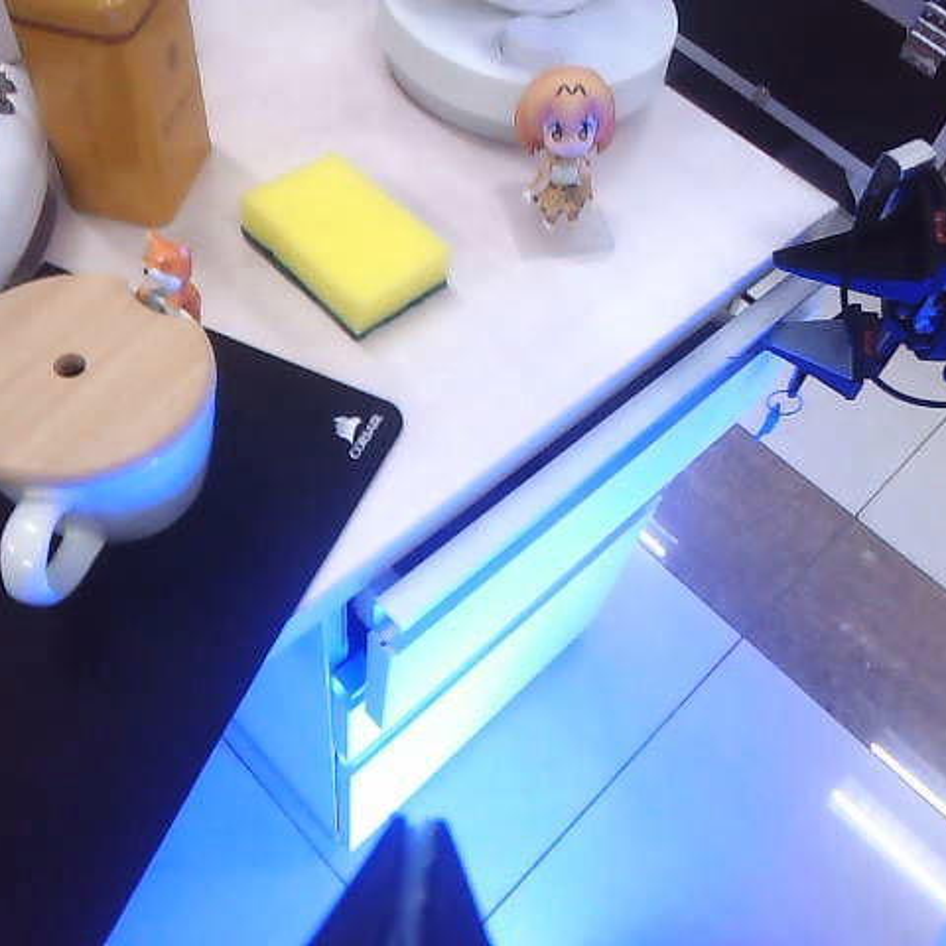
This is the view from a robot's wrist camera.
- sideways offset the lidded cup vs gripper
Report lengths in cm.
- Left 15.8 cm
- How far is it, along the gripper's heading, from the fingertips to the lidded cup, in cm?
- Around 24.6 cm
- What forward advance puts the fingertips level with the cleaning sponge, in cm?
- Around 41.8 cm
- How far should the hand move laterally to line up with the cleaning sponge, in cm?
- Left 8.1 cm
